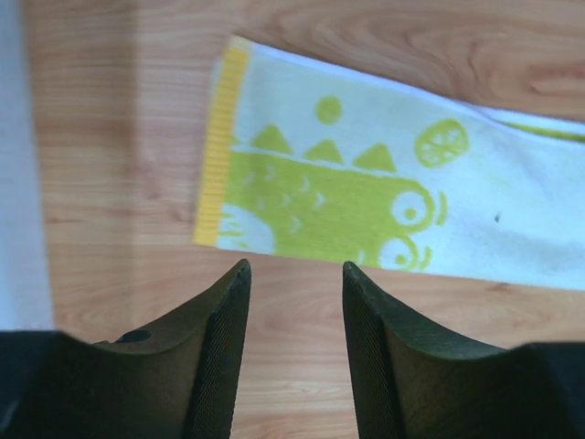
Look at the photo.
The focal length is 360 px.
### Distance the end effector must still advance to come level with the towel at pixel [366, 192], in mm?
In the pointing direction, the distance still to close between the jaws and the towel at pixel [366, 192] is 85mm.

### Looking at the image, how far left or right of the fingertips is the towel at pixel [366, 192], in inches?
The lateral shift required before the jaws line up with the towel at pixel [366, 192] is 1.8in to the right.

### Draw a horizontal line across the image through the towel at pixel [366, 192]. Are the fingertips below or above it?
The fingertips appear below the towel at pixel [366, 192] in the image.

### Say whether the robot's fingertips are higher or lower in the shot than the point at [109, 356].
The robot's fingertips are higher in the shot.

